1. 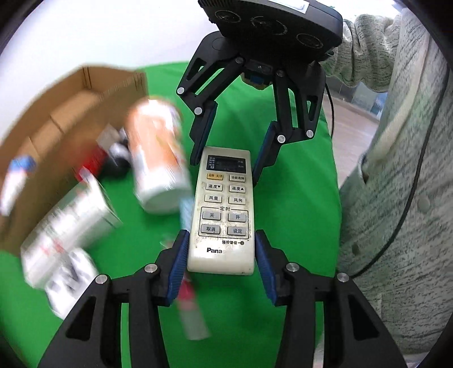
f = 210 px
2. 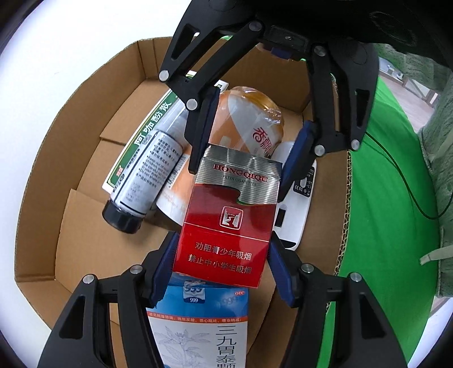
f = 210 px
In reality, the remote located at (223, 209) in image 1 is 1.4 in wide.
